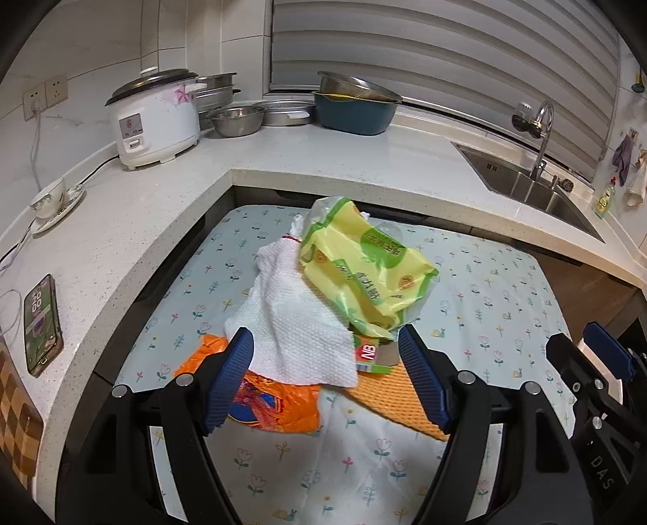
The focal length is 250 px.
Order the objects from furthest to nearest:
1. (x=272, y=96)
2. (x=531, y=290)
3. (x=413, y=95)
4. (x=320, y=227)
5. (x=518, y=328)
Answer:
1. (x=272, y=96)
2. (x=413, y=95)
3. (x=531, y=290)
4. (x=518, y=328)
5. (x=320, y=227)

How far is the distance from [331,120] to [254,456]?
2.522 ft

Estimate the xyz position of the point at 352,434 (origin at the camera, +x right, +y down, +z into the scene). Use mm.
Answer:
(27, 168, 201)

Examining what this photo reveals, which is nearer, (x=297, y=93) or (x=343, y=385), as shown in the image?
(x=343, y=385)

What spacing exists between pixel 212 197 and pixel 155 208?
0.109 m

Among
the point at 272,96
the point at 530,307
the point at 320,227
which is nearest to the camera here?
the point at 320,227

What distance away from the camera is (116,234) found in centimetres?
29.0

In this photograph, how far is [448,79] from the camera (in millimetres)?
671

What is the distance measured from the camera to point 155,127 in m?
0.403

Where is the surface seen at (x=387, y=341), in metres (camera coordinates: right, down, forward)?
(0.067, 0.084, 0.249)

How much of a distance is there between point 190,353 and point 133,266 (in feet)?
0.436

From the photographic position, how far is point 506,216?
39.5cm

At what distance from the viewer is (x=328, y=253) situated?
0.247 meters

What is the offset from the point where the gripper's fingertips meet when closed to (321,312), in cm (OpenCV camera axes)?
(-0.3, 1.8, 12.9)

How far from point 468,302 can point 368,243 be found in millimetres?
189

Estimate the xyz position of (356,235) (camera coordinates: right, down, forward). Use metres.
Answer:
(0.037, -0.030, 0.278)

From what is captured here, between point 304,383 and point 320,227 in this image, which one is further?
point 320,227

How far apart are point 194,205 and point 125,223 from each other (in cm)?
12.9

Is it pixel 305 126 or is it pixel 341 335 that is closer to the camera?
pixel 341 335

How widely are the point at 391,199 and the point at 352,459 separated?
1.319ft

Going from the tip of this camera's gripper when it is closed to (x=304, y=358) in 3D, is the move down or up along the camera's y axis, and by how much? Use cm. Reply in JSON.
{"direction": "down", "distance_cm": 5.4}

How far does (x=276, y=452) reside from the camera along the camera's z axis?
18.4 cm

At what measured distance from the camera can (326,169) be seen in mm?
453

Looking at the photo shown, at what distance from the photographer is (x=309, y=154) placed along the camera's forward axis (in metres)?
0.511

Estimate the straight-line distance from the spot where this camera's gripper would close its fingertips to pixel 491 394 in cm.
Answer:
9.0

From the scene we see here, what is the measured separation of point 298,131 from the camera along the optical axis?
65.1cm

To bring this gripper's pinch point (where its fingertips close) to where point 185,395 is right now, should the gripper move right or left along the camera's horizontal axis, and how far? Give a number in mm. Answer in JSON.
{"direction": "left", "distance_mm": 44}
